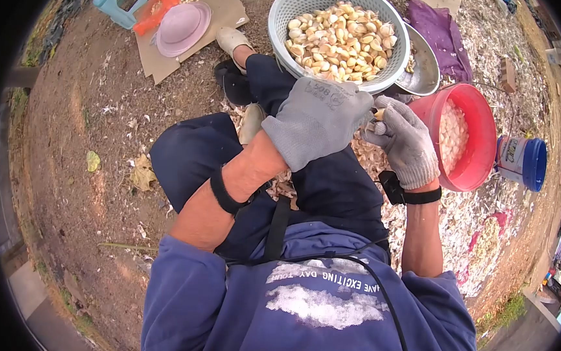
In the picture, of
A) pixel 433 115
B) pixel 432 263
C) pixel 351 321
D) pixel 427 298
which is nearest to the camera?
pixel 351 321

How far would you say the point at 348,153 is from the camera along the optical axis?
0.39m

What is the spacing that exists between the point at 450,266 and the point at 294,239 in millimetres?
1191

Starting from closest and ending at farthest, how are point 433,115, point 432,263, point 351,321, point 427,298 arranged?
point 351,321 → point 427,298 → point 432,263 → point 433,115

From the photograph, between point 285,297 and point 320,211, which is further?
point 320,211

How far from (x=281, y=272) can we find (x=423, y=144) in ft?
0.91

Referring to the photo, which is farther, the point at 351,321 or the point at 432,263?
the point at 432,263

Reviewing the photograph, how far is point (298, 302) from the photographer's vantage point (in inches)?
7.60

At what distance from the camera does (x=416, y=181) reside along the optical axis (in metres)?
0.26

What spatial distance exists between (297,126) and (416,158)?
18.5 cm

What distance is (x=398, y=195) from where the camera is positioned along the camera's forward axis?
0.984ft

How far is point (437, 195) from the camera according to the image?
25.0 cm

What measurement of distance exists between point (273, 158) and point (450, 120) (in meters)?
0.62

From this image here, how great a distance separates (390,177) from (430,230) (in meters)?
0.12

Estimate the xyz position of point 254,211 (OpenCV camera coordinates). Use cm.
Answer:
(-5.2, 7.2, 39.6)

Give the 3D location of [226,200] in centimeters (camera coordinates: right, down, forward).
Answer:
(-6.8, 3.1, 24.5)

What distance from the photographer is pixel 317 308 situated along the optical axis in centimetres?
19.6

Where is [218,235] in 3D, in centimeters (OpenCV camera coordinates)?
(-9.1, 8.6, 27.2)

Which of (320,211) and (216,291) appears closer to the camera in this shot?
(216,291)

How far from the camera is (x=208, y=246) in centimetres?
27.8

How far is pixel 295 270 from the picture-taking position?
250 millimetres

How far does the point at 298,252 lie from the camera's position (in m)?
0.36

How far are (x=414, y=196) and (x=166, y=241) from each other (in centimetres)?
39.7
